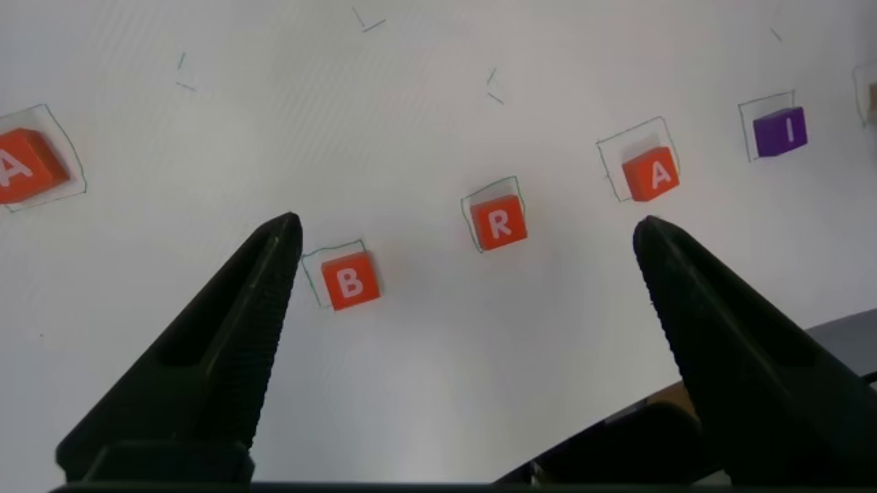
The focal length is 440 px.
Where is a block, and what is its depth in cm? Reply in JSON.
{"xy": [32, 169], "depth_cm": 22.8}
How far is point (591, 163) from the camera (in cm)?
31.1
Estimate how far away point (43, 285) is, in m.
0.249
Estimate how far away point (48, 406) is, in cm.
25.8
